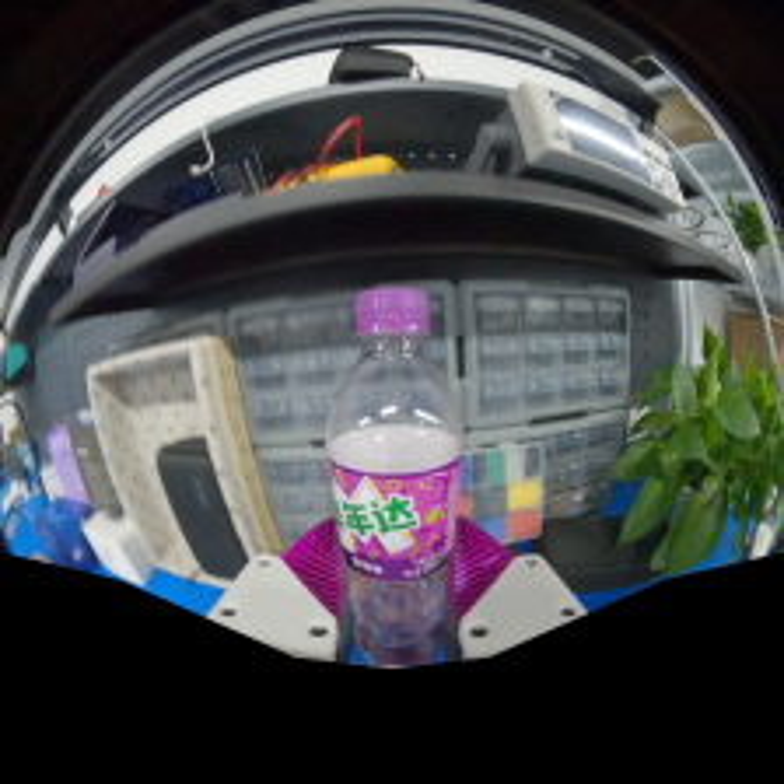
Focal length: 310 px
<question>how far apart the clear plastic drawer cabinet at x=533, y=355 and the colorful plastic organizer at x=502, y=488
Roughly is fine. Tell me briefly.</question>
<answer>It comes to 0.17m.</answer>
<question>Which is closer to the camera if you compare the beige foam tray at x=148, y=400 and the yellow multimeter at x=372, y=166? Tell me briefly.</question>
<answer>The yellow multimeter is in front.</answer>
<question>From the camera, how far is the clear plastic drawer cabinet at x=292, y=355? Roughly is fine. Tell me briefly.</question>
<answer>About 0.35m.</answer>
